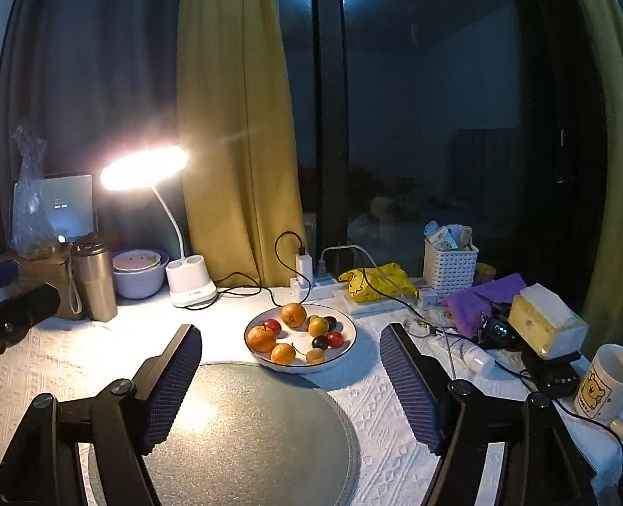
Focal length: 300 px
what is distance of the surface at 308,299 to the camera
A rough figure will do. Looks like 62 cm.
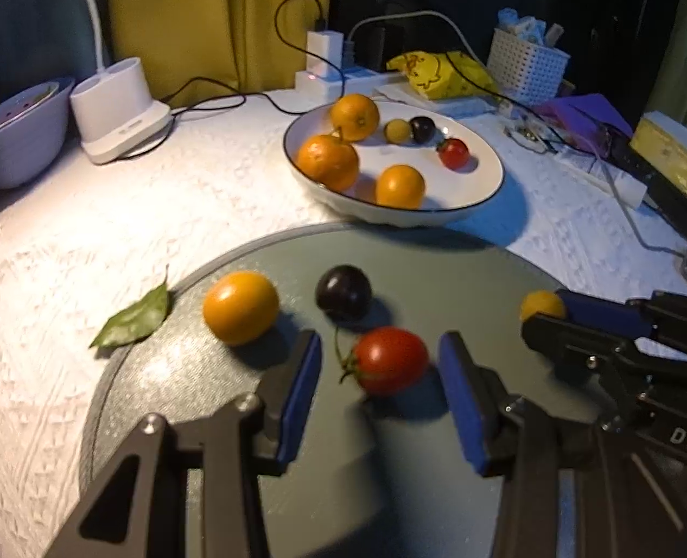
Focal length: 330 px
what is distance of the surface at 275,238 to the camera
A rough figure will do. Looks like 20 cm.
